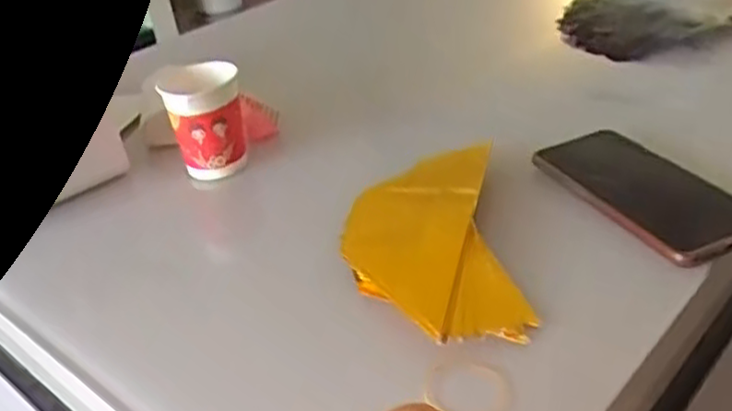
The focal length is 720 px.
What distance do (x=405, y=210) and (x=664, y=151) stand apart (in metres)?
0.57

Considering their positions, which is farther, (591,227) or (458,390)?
(591,227)

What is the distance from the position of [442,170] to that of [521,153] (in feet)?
0.26

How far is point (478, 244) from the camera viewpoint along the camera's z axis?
464 mm

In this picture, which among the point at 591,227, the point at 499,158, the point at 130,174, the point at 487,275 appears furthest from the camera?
the point at 130,174

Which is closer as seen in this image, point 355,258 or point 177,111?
point 355,258

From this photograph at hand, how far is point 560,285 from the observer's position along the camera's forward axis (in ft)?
1.72

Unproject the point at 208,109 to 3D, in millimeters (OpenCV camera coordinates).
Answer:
(-125, -77, 575)

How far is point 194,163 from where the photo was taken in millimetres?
615

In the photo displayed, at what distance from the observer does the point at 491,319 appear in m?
0.42

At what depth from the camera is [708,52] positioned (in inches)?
28.66

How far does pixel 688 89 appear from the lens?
0.78 m

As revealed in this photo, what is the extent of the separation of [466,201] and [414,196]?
0.04m

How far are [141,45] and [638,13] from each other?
1.90m

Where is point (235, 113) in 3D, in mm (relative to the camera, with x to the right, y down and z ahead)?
(-111, -78, 612)

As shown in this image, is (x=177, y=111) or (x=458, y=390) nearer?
(x=458, y=390)

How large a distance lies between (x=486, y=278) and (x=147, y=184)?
341 millimetres

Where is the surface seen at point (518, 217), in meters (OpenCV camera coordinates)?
(0.117, 0.009, 0.556)

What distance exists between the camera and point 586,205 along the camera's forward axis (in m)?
0.50

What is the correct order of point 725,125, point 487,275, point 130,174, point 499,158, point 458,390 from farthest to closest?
point 725,125
point 130,174
point 499,158
point 487,275
point 458,390

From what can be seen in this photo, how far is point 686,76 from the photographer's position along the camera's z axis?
0.76 m

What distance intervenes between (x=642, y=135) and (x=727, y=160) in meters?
0.11

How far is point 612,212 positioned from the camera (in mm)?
487
